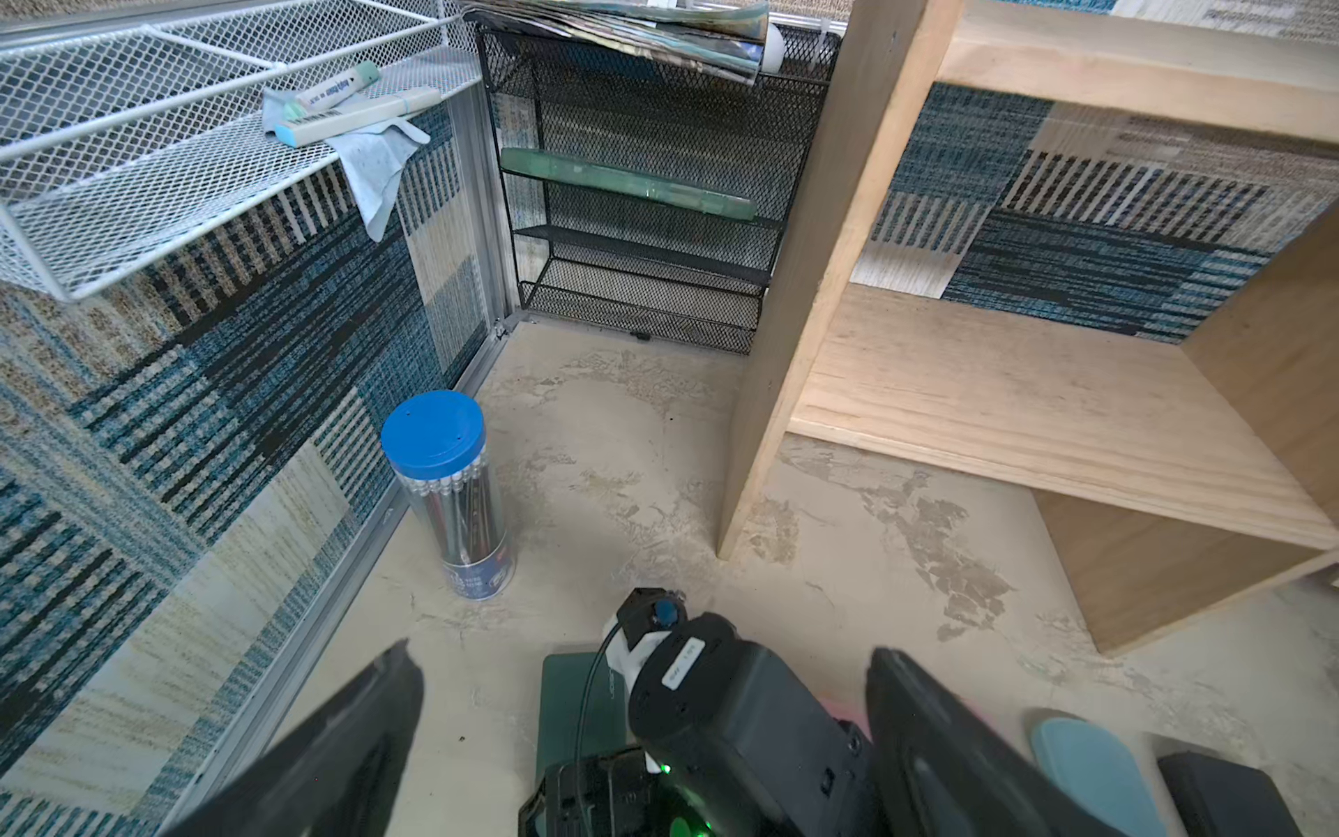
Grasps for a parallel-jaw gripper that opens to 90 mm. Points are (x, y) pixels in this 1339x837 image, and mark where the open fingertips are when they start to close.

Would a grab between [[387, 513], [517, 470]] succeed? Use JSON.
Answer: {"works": false, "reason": "slips"}

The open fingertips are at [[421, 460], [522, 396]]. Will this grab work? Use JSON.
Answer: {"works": false, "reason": "finger_hits_object"}

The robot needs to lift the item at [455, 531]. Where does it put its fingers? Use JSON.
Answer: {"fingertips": [[378, 478], [501, 433]]}

